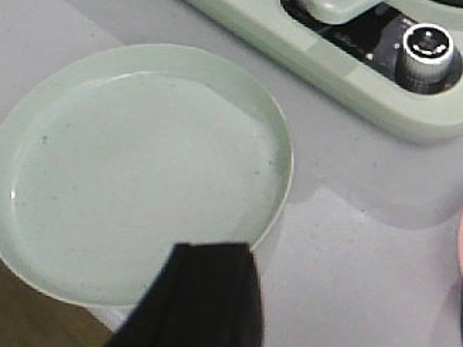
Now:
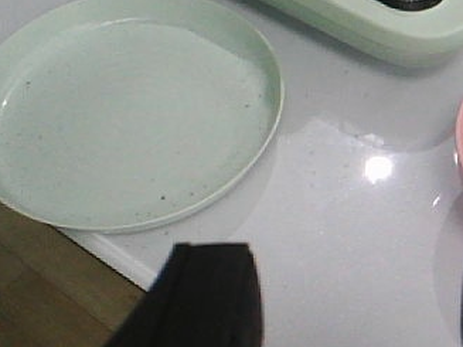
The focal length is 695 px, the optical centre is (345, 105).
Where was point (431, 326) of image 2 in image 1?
out of view
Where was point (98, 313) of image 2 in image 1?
hidden
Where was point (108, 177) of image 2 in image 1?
[119, 244]
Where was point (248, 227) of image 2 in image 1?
hidden
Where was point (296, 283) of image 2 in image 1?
out of view
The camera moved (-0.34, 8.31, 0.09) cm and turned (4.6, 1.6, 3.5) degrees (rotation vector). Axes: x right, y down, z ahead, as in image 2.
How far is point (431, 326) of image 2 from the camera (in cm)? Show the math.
Match in image 1: out of view, so can't triangulate
Depth ≈ 36.7 cm
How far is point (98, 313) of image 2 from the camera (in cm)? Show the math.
Match in image 1: hidden, so can't triangulate
Depth ≈ 114.3 cm
